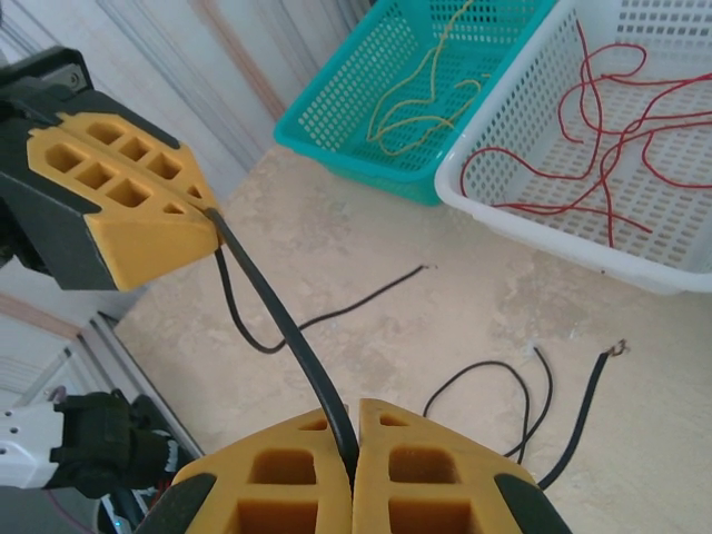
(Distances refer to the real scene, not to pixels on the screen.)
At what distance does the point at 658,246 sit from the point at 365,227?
0.33 m

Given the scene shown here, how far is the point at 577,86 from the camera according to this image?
52.9cm

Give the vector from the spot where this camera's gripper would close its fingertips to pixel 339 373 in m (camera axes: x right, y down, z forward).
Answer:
(-0.016, 0.090, 0.404)

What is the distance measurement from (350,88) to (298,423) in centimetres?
64.3

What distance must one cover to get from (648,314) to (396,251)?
10.62 inches

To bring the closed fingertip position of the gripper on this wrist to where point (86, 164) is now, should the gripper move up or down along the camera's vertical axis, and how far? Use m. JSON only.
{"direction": "up", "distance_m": 0.067}

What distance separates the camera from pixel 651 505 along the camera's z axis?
1.100 ft

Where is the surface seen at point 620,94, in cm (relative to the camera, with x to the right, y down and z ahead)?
(31.9, -20.4, 51.9)

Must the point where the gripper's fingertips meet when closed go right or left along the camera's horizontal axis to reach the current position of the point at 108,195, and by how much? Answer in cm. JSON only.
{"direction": "left", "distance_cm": 8.1}

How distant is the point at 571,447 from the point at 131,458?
0.43 meters

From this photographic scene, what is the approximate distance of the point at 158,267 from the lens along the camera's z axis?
0.15m

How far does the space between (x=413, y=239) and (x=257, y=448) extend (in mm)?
487

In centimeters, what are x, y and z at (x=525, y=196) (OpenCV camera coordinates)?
(19.9, -7.8, 50.4)

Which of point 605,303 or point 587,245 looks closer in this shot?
point 587,245

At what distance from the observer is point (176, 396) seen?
0.58 m

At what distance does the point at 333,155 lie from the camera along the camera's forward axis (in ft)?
1.71

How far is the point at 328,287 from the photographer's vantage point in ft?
1.85

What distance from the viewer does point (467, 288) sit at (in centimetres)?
48.5

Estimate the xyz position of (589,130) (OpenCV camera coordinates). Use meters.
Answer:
(0.277, -0.157, 0.511)

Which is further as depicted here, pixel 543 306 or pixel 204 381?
pixel 204 381

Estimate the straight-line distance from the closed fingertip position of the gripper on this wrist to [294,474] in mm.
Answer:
23

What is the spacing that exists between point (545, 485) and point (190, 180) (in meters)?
0.38

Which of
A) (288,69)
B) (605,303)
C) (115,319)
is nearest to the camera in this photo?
(605,303)

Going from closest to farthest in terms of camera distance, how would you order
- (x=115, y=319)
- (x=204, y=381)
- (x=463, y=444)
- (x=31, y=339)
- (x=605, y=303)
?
(x=463, y=444) < (x=605, y=303) < (x=204, y=381) < (x=31, y=339) < (x=115, y=319)

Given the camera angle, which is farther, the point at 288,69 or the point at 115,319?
the point at 288,69

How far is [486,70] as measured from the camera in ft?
2.06

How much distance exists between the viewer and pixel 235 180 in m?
0.82
